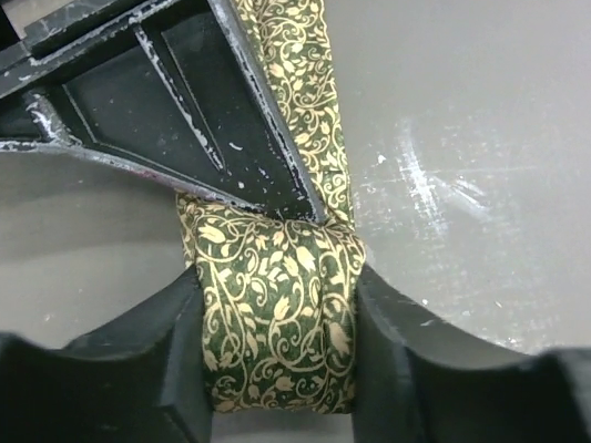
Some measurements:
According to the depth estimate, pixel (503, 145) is 6.5 inches from the camera.
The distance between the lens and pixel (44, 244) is 6.7 inches.
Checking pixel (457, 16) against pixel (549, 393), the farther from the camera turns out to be pixel (457, 16).
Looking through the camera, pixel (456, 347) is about 2.8 inches away.
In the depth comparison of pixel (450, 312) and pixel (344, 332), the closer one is pixel (344, 332).
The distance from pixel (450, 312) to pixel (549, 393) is 4.6 inches.
